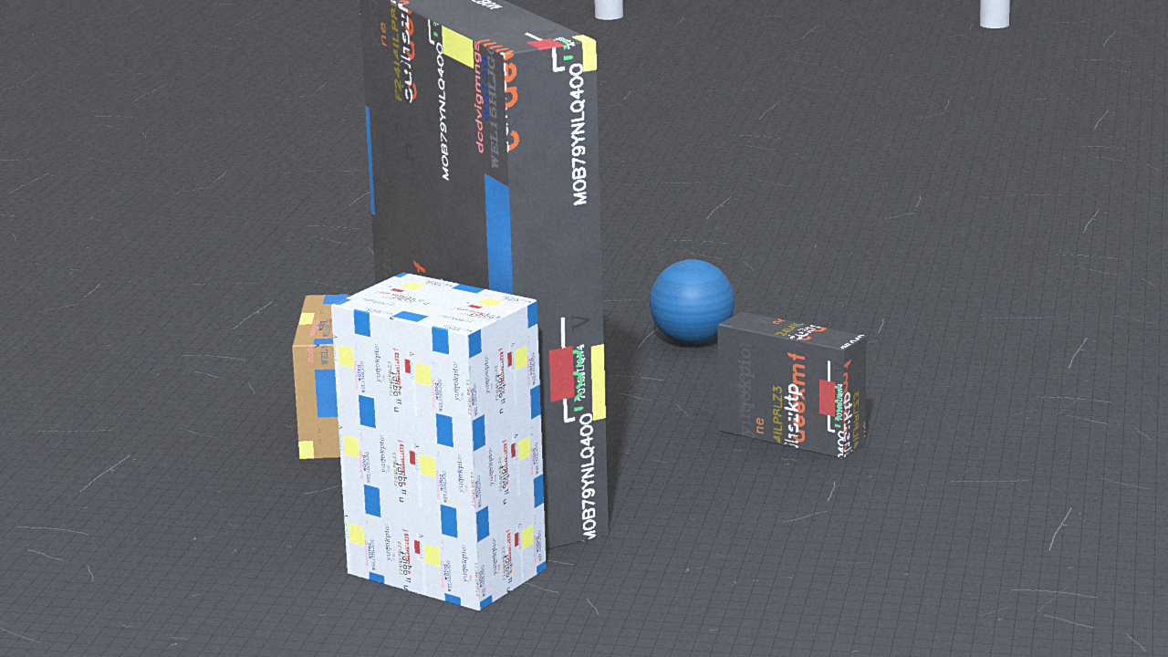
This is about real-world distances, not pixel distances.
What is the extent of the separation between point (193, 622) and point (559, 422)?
0.743 ft

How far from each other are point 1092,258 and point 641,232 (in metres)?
0.336

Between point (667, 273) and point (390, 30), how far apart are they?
1.094 ft

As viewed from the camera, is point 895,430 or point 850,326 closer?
point 895,430

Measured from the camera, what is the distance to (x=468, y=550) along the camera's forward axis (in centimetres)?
143.6

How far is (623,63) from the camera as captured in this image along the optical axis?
252.9 centimetres

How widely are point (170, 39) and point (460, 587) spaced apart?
133.0 centimetres

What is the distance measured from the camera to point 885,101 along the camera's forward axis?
7.804ft

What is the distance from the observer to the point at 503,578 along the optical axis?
1.459 metres

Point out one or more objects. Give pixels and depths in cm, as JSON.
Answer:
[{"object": "ball", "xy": [691, 301], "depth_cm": 178.6}]

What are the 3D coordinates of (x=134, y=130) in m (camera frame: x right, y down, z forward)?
(-0.389, -0.171, 2.355)

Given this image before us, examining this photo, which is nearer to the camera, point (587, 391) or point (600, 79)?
point (587, 391)

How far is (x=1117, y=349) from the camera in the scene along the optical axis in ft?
5.868

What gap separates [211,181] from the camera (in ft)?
7.240

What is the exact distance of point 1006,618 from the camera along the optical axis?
55.97 inches

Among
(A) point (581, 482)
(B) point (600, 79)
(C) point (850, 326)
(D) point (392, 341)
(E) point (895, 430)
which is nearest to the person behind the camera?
(D) point (392, 341)

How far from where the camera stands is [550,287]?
1.467 meters

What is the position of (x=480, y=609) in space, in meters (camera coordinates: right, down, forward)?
(-0.055, 0.149, 1.446)
